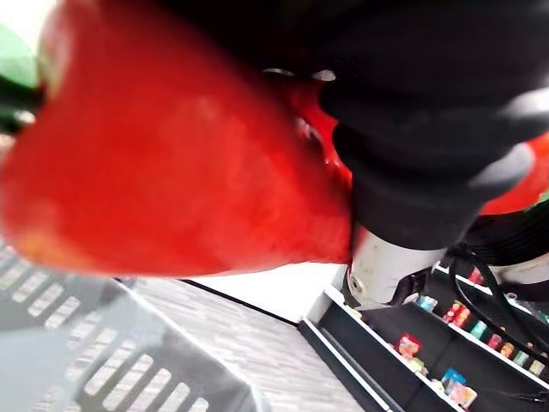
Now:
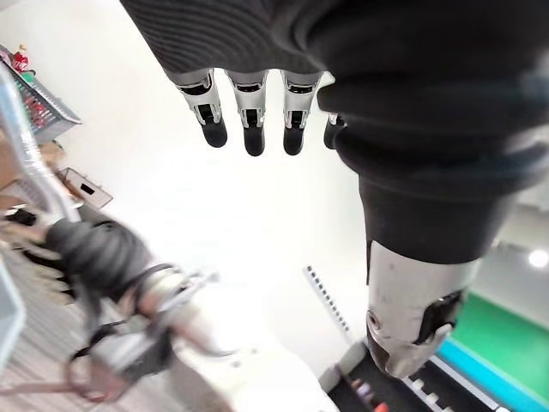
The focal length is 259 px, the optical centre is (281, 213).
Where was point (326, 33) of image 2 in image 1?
on the gripper
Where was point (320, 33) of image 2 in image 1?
on the gripper
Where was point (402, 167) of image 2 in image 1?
on the gripper
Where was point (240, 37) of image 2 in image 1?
moved
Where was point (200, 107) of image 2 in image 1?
moved
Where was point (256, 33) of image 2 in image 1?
moved
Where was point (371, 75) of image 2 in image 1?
on the gripper
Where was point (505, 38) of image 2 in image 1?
on the gripper
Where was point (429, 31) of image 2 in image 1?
on the gripper
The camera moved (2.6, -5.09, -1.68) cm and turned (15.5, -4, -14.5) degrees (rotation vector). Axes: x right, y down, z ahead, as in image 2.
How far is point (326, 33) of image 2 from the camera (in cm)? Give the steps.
In image 1: it moves with the camera, so can't triangulate
Depth ≈ 5.6 cm
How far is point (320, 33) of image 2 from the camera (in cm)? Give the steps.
In image 1: it moves with the camera, so can't triangulate
Depth ≈ 5.8 cm
